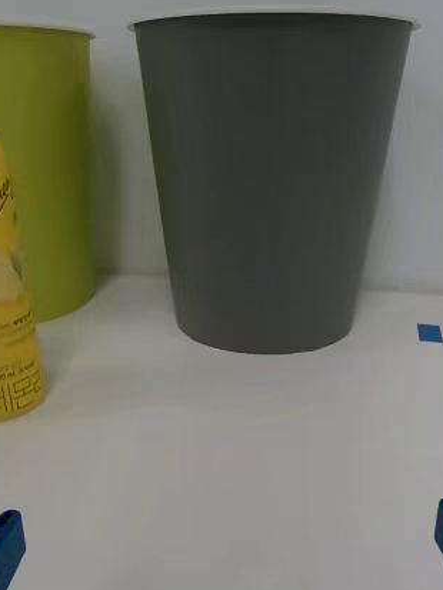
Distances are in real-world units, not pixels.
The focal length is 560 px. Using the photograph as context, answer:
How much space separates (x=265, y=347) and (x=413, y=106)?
26.8 cm

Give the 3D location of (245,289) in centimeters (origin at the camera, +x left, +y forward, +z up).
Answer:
(-1.8, 42.0, 0.3)

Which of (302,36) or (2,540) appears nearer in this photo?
(2,540)

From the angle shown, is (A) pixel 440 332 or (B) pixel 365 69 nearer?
(B) pixel 365 69

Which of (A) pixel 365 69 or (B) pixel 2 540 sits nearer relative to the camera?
(B) pixel 2 540

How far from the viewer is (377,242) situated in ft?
1.87

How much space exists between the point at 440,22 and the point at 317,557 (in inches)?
18.06

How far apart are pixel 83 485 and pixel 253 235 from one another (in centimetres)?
20.7

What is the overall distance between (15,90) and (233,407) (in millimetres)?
281

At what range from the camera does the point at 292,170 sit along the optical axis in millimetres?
384

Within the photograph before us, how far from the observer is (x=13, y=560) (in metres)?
0.13

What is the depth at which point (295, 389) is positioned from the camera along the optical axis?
38.4 cm

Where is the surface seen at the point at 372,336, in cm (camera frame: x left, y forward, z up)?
(-12.7, 47.0, -3.5)

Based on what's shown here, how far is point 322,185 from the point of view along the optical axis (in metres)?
0.39

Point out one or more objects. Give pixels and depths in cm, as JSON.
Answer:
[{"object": "gray bin", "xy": [270, 186], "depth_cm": 38.8}]

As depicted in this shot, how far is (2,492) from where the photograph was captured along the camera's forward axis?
28.1 cm

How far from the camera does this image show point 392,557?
0.24 meters

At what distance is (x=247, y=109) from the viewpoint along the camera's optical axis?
368 mm
